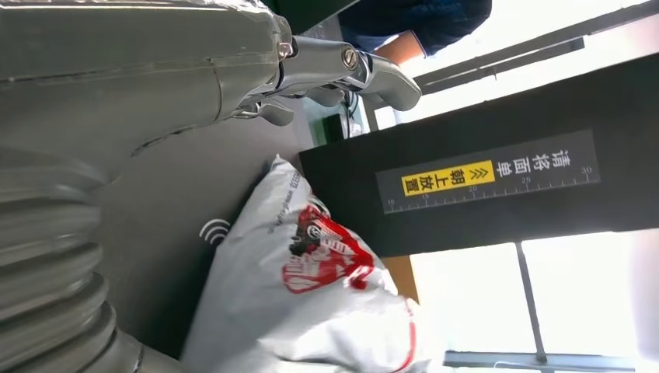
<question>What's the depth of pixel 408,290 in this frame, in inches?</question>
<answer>Maybe 20 in.</answer>
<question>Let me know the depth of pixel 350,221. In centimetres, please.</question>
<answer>43 cm.</answer>
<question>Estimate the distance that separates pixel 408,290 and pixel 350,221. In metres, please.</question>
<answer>About 0.17 m, straight-line.</answer>
